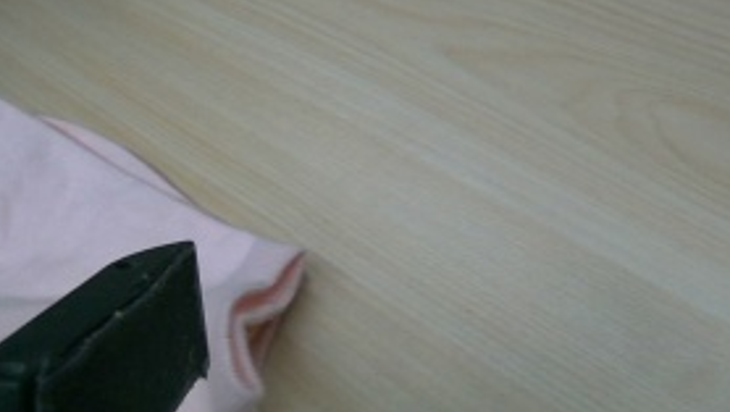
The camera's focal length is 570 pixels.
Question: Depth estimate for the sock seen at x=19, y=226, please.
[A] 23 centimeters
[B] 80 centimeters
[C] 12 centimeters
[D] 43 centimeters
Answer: [A]

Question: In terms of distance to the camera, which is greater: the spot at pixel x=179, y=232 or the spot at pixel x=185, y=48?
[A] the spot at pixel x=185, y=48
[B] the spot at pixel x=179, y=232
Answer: [A]

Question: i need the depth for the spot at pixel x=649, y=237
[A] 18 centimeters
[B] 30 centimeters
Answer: [A]

